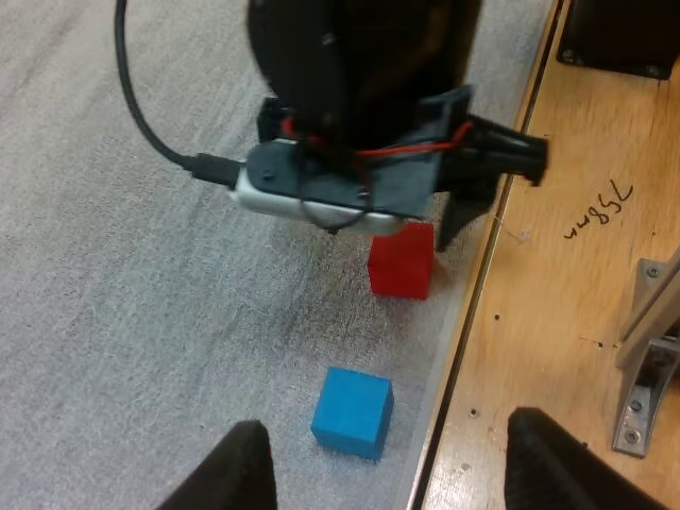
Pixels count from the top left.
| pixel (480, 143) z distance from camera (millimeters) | 352 |
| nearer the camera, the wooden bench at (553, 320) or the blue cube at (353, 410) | blue cube |
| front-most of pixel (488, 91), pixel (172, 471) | pixel (172, 471) |
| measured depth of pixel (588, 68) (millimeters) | 547 |
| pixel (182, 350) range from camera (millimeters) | 454 |
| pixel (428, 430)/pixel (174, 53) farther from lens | pixel (174, 53) |
